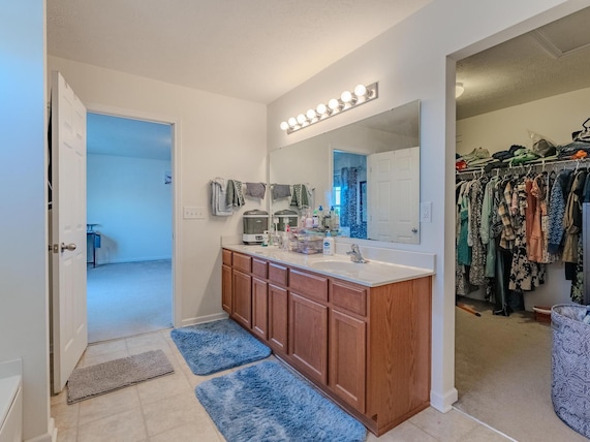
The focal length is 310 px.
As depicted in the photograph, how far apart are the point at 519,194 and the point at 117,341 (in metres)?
4.07

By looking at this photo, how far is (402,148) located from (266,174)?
1893mm

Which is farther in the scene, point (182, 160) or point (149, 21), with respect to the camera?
point (182, 160)

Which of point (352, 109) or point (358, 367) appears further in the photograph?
point (352, 109)

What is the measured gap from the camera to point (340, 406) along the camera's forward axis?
5.74 feet

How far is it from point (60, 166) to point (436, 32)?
7.97 feet

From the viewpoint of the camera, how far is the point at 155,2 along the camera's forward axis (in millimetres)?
1855

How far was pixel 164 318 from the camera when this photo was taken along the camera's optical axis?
10.9 ft

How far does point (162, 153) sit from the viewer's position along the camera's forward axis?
651 cm

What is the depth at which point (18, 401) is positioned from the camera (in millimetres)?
1382

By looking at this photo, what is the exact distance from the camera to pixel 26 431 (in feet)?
4.79

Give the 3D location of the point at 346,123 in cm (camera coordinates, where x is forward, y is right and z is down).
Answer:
(247, 42, -79)

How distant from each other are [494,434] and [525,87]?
3067 mm

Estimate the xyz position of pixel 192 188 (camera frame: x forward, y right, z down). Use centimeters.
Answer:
(312, -103, -33)

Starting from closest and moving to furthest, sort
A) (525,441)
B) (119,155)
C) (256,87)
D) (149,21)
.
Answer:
(525,441), (149,21), (256,87), (119,155)

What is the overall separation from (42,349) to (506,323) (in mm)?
3695

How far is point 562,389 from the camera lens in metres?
1.60

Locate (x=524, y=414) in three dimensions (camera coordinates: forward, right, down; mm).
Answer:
(1653, 1277, 1077)

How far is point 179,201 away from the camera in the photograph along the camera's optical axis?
306 cm

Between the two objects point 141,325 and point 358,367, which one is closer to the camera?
point 358,367

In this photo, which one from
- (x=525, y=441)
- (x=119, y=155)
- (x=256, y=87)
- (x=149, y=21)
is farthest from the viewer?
(x=119, y=155)

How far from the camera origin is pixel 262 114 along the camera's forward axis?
3543 millimetres

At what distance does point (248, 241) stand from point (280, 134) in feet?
3.93
